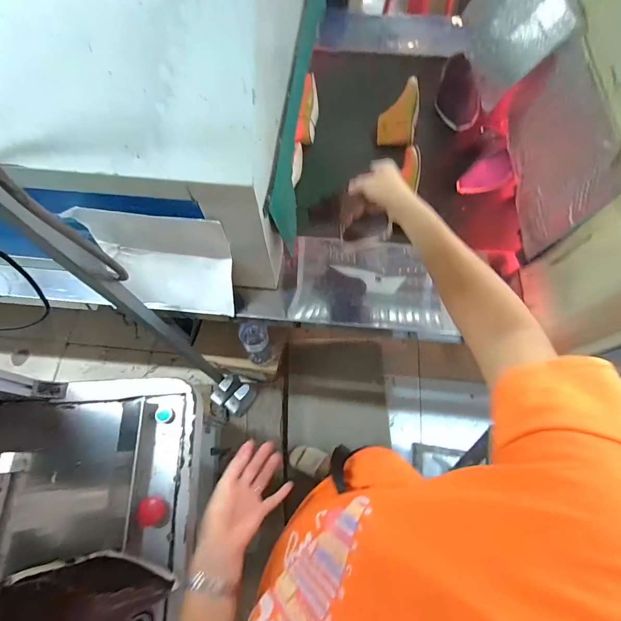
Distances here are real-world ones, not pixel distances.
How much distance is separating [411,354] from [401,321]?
0.15 m

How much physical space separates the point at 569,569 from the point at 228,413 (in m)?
1.27

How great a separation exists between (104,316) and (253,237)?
116.3cm

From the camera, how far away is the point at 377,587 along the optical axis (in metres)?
0.24

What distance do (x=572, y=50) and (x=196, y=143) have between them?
2.575ft

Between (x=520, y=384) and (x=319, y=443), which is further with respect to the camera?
(x=319, y=443)

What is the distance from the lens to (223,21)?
0.43 meters

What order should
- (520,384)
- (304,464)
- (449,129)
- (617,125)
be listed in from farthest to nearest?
(304,464) → (449,129) → (617,125) → (520,384)

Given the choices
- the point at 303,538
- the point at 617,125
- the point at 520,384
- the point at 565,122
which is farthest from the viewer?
the point at 565,122

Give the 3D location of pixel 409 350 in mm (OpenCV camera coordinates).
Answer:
(424, 171, 1498)

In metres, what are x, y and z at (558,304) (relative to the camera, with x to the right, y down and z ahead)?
(0.507, -0.012, 0.713)

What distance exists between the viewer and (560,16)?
758 mm

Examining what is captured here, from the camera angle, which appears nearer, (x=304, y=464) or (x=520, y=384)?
(x=520, y=384)

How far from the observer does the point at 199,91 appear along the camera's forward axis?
1.543ft

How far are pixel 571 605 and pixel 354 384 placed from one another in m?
1.32

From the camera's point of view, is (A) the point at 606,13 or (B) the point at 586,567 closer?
(B) the point at 586,567

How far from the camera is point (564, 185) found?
0.70 m

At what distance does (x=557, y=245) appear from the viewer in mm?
716

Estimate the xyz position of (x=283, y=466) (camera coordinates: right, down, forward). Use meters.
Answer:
(-0.101, 0.573, 1.285)

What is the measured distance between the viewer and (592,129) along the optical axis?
649 millimetres

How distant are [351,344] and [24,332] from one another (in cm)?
137.3

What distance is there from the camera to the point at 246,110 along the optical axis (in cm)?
47.5

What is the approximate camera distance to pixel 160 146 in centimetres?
50.7
